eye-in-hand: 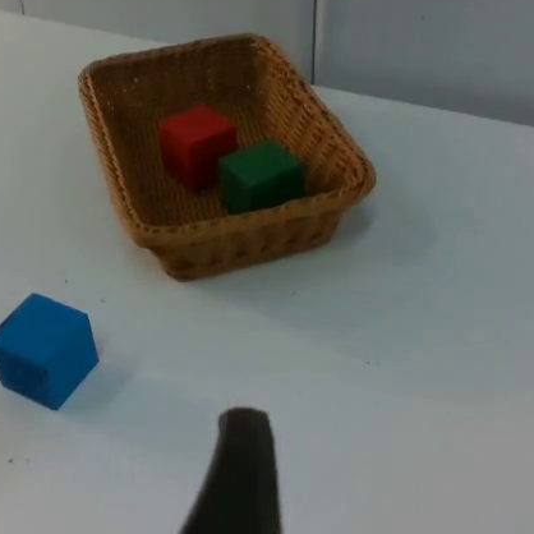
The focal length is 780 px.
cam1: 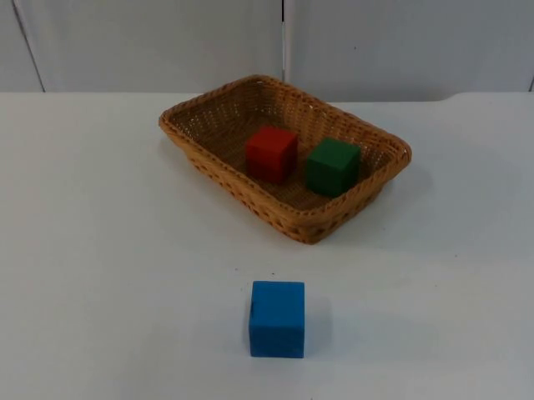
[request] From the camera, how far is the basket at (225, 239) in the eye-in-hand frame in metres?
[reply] Somewhere near 0.56 m.
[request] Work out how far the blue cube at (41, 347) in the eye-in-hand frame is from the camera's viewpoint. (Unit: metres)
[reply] I'd say 0.50 m.
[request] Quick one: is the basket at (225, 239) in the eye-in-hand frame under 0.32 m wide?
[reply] yes
